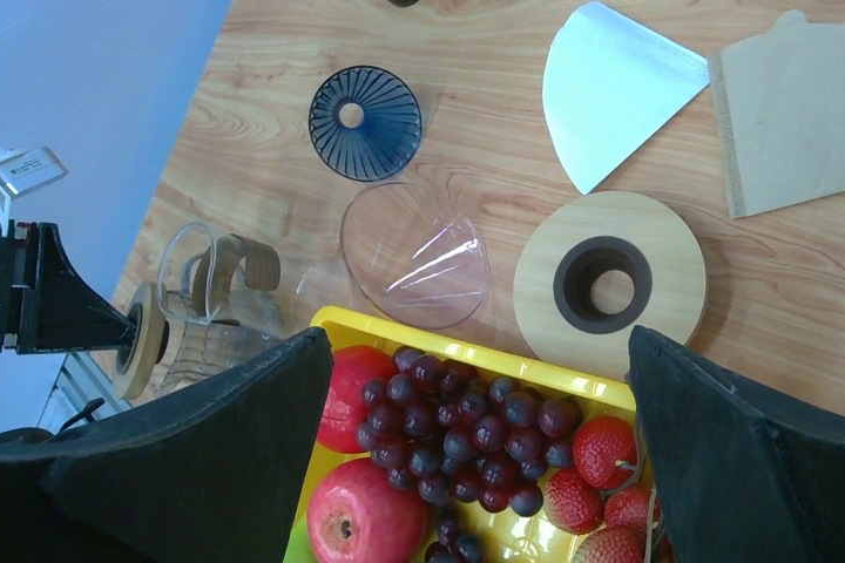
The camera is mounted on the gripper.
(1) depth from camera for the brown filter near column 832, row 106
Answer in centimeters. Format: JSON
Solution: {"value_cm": 26.9}
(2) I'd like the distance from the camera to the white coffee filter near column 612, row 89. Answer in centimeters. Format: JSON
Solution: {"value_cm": 34.0}
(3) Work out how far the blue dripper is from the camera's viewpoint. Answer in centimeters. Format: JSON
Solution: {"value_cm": 46.9}
